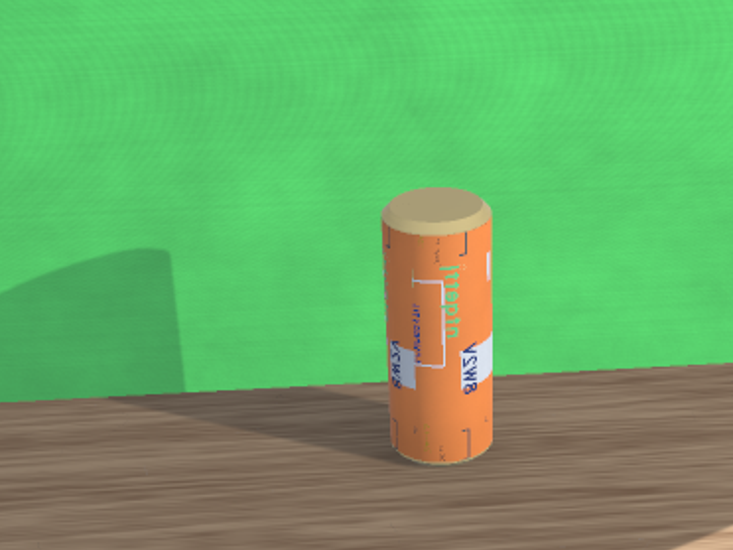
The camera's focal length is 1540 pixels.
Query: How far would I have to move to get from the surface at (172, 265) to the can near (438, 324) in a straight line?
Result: Roughly 20.0 centimeters.
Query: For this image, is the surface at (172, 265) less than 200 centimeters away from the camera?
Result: Yes
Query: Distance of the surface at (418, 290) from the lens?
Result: 73.4 centimeters.
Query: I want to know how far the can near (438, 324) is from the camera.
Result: It's 73.9 centimeters away.
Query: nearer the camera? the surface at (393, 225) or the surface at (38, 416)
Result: The surface at (393, 225) is nearer the lens.
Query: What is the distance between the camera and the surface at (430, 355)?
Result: About 74.7 centimeters.
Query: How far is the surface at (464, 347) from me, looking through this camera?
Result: Approximately 74.7 centimeters.
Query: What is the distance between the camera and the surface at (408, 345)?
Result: Estimated at 75.0 centimeters.
